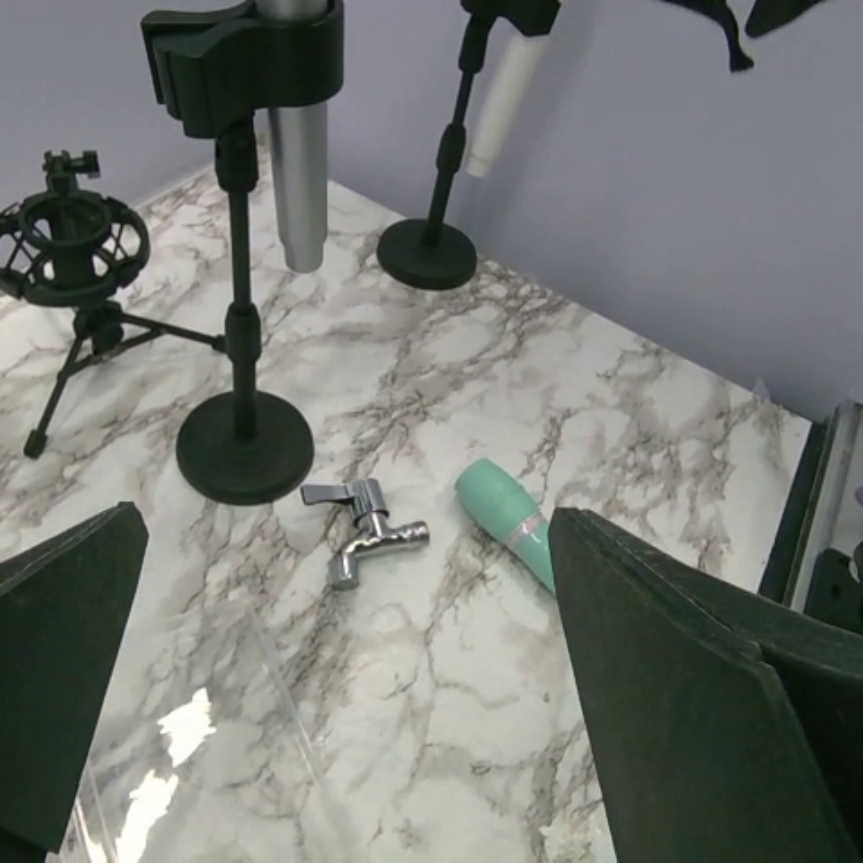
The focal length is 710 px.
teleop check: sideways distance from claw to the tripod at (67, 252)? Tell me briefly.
Around 176 millimetres to the left.
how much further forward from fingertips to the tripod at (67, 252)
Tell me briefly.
Approximately 264 millimetres.
